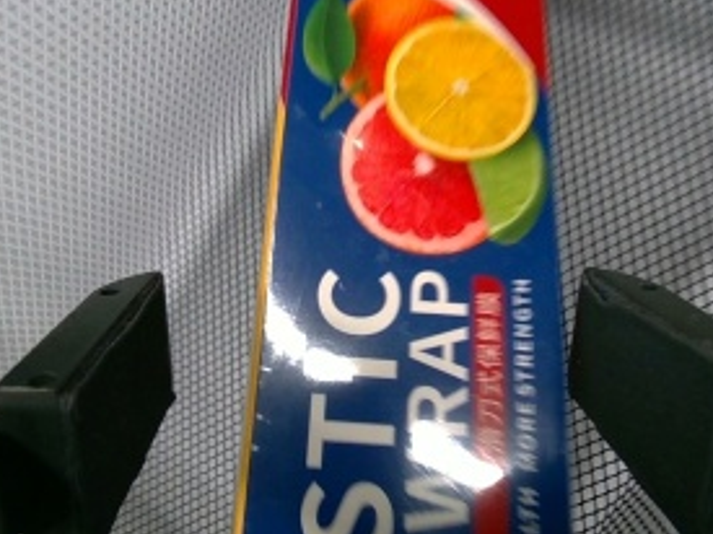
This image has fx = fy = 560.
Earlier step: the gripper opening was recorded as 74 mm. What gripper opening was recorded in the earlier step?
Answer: The recorded gripper opening was 74 mm.
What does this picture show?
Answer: A blue wrap box printed with citrus fruit lies on grey mesh between two black gripper fingers.
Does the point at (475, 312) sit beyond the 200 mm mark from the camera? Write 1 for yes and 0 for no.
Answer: 0
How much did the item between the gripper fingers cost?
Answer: Can't tell from the photo.
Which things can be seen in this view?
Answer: A blue box with fruit pictures, two black gripper fingers and a grey mesh surface.
